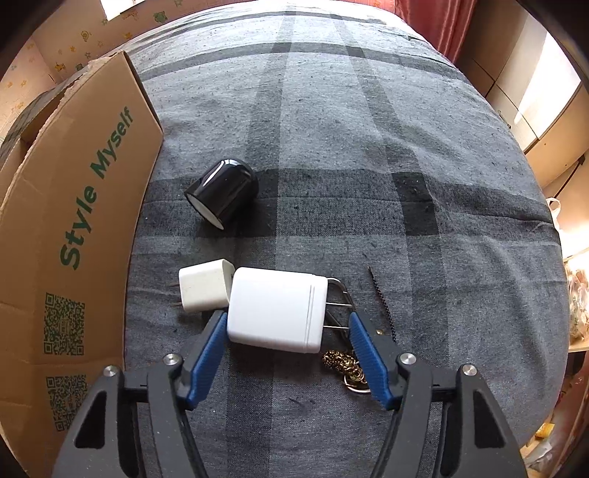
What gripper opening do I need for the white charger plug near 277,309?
Maybe 4.9 cm.
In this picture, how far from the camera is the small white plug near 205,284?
I'd estimate 11.8 cm.
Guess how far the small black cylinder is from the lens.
That's 12.9 cm.
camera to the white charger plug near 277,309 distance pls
Roughly 11.3 cm.
